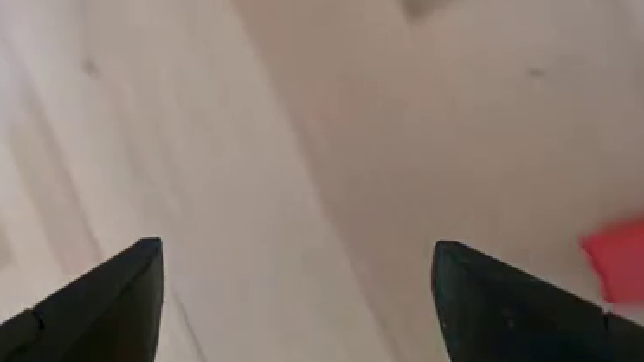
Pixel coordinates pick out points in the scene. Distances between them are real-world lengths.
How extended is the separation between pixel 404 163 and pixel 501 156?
26mm

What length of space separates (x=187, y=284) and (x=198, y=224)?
22mm

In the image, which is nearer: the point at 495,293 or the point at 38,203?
the point at 495,293

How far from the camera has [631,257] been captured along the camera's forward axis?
0.475 ft

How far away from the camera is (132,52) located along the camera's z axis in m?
0.19

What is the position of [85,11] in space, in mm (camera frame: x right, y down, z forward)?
(-87, -63, 197)

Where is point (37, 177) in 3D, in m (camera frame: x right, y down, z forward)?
(-0.114, -0.001, 0.212)

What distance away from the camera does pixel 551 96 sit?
0.495 ft

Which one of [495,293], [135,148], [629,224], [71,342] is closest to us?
[71,342]

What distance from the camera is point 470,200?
16.0cm

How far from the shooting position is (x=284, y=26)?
0.565 feet

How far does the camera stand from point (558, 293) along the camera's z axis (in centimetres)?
8.6

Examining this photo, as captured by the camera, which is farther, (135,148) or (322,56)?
(135,148)

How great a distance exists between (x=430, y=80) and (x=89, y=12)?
0.12 metres

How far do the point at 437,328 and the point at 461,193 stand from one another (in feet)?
0.13

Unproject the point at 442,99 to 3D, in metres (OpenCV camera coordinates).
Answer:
(0.032, -0.022, 0.160)

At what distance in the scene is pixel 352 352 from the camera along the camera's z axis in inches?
6.89

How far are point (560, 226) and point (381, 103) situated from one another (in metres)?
0.06

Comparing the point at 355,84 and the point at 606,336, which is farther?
the point at 355,84

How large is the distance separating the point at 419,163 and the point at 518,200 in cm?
2.7

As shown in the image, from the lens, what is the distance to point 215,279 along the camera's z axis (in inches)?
7.43

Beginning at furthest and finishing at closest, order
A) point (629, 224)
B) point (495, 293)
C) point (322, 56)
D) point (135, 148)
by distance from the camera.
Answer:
point (135, 148) → point (322, 56) → point (629, 224) → point (495, 293)

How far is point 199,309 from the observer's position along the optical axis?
0.19m
